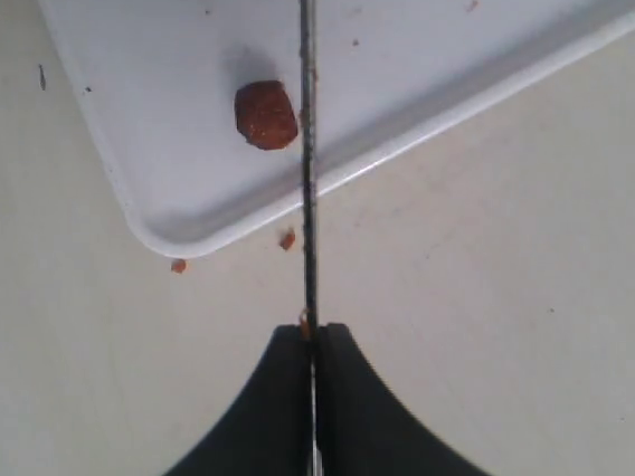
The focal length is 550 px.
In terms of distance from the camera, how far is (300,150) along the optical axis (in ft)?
0.792

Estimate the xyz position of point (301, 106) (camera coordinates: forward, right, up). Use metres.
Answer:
(0.245, -0.007, 0.059)

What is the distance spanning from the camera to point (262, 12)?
0.251 metres

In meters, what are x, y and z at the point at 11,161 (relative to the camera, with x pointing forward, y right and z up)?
(0.276, -0.155, 0.039)

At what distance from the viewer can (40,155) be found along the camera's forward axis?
272 millimetres

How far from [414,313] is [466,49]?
111 mm

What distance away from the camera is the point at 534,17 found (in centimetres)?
22.5

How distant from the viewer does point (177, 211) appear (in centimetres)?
25.0

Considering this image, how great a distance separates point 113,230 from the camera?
25.9 cm

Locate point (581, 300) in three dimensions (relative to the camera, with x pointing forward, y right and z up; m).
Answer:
(0.213, 0.099, -0.023)

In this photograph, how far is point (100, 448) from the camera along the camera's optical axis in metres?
0.250

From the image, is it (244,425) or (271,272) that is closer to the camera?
(244,425)

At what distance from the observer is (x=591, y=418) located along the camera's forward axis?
0.684ft

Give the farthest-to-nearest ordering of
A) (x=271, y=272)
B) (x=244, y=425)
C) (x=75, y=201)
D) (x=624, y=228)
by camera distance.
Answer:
1. (x=75, y=201)
2. (x=271, y=272)
3. (x=624, y=228)
4. (x=244, y=425)

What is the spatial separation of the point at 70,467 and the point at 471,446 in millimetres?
175

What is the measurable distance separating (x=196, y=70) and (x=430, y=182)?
0.121m

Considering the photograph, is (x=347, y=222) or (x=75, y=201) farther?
(x=75, y=201)

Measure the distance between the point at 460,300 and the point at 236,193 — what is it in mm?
105

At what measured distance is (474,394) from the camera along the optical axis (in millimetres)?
218

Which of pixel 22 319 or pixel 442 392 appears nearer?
pixel 442 392

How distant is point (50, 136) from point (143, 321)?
0.106 m

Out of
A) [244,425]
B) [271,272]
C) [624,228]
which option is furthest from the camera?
[271,272]

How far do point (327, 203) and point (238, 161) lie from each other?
45 mm
